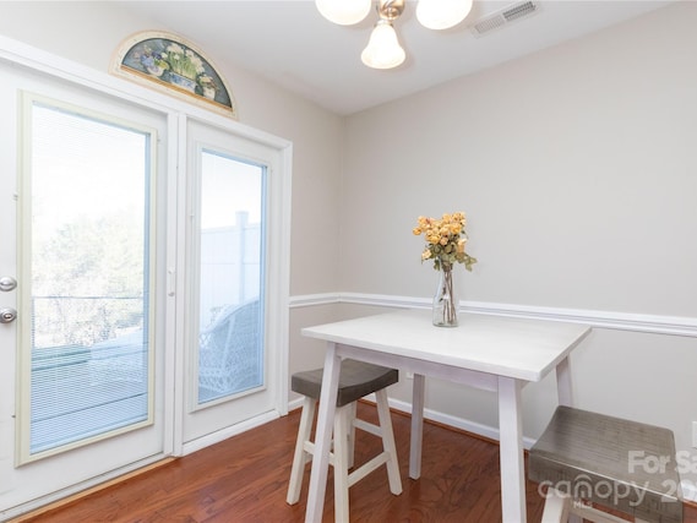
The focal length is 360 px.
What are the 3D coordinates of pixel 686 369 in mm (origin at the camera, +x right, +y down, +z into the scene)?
(1624, 517, 1663)

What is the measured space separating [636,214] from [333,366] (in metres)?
1.71

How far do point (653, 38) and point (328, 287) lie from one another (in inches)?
99.5

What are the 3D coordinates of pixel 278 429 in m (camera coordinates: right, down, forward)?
(-0.47, 1.13, 2.45)

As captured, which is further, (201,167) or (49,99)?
(201,167)

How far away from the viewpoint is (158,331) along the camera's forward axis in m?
2.07

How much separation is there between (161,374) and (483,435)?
200 cm

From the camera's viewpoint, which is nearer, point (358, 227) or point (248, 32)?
point (248, 32)

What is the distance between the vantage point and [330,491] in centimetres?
177

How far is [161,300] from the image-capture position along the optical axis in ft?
6.80

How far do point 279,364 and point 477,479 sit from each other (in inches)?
57.8

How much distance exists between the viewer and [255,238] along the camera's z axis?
254 cm

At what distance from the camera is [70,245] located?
177 centimetres

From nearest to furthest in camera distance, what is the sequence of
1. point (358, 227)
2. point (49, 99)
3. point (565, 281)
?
point (49, 99)
point (565, 281)
point (358, 227)

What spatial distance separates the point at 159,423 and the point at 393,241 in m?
1.90

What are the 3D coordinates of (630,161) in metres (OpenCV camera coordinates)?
(1.46, -0.52, 1.81)

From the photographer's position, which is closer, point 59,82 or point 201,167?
point 59,82

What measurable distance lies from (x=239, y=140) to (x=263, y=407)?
1856mm

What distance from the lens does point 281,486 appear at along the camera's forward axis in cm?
182

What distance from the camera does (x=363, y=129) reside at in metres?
3.01

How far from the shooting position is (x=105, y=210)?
1879mm

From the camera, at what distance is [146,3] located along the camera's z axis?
6.06 ft

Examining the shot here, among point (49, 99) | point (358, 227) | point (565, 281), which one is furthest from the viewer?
point (358, 227)
